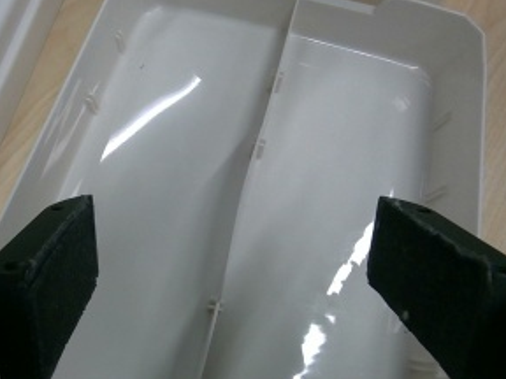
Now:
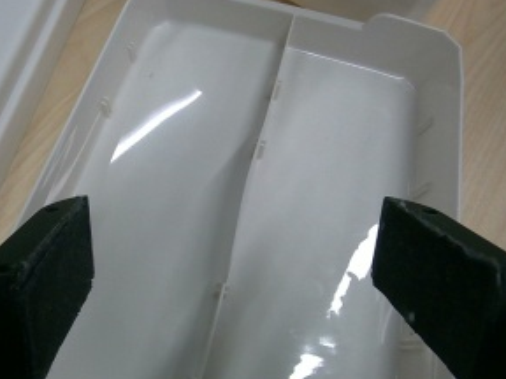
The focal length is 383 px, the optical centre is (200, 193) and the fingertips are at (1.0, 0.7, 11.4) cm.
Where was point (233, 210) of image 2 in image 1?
[231, 212]
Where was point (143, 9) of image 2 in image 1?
out of view
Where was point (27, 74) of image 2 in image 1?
[5, 68]
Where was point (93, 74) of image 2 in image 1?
[75, 69]
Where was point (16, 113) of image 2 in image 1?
out of view
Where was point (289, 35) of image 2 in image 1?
[292, 21]
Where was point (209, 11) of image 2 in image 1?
out of view
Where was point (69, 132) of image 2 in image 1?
[50, 132]
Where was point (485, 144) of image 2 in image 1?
out of view
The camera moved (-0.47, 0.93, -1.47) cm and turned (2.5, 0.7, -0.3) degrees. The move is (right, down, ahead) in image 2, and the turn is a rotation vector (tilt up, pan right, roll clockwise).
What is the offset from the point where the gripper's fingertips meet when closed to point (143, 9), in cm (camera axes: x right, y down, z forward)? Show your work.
Same point in image 1: out of view, so can't triangulate
Depth ≈ 21.5 cm
Right of the camera = (x - centre x) · depth / focal length = (143 - 200) · 21.5 / 383 = -3.2 cm
Down from the camera = (y - centre y) · depth / focal length = (9 - 193) · 21.5 / 383 = -10.3 cm
From the fingertips = (right, down, depth) - fingertips = (-3.2, -10.3, 21.5) - (1.0, 0.7, 11.4) = (-4.2, -11.0, 10.1) cm
Between the fingers? no
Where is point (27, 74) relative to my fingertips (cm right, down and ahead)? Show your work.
Same point in image 1: (5, 68)
Lens distortion: small
With the camera's turn undone = (5, 68) rotated by (-2.5, -0.7, 0.3) degrees = (2, 85)
Parallax in x = 2 - 27 = -25 px
Pixels from centre = 2 - 200 = -198 px
Depth = (focal length · move right - pixels from centre · move ahead) / parallax = (383 · (-0.47) - (-198) · (-1.47)) / (-25) = (-180.01 - 291.06) / (-25) = -471.07 / (-25) = 18.8 cm
Right of the camera = (x - centre x) · depth / focal length = (27 - 200) · 18.8 / 383 = -8.5 cm
Down from the camera = (y - centre y) · depth / focal length = (74 - 193) · 18.8 / 383 = -5.8 cm
From the fingertips = (right, down, depth) - fingertips = (-8.5, -5.8, 18.8) - (1.0, 0.7, 11.4) = (-9.5, -6.5, 7.4) cm
Between the fingers? no
